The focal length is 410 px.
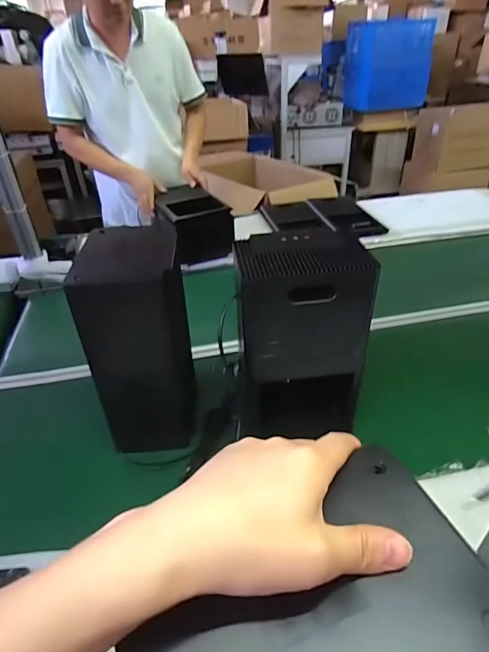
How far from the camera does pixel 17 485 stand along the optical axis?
0.80 metres

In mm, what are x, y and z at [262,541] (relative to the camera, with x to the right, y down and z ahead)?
(9, 100, 191)

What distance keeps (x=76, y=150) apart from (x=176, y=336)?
1.00 meters

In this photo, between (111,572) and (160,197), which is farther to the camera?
(160,197)

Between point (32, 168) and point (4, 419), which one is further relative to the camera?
point (32, 168)

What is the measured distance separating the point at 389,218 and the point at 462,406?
1.46 metres

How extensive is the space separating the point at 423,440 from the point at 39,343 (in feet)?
3.27

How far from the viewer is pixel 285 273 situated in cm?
56.5

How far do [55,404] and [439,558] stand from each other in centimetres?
88.4

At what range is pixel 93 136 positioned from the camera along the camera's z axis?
1405 millimetres

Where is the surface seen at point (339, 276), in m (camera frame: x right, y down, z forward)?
(0.131, -0.068, 0.569)

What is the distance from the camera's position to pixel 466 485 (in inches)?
25.07

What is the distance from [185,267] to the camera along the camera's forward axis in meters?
1.28

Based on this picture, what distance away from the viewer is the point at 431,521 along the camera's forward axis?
0.24m

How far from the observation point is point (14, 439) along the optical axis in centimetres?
84.4

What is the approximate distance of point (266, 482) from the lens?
0.21 m

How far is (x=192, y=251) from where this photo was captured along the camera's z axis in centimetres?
127.9

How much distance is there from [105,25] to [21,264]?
0.78 m

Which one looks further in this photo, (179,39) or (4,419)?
(179,39)

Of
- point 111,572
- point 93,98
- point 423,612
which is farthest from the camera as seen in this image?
point 93,98

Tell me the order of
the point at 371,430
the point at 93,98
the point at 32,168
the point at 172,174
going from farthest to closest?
the point at 32,168 → the point at 172,174 → the point at 93,98 → the point at 371,430

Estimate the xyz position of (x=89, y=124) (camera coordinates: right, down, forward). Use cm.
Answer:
(-51.7, -67.6, 138.0)

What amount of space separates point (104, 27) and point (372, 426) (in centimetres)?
138.2
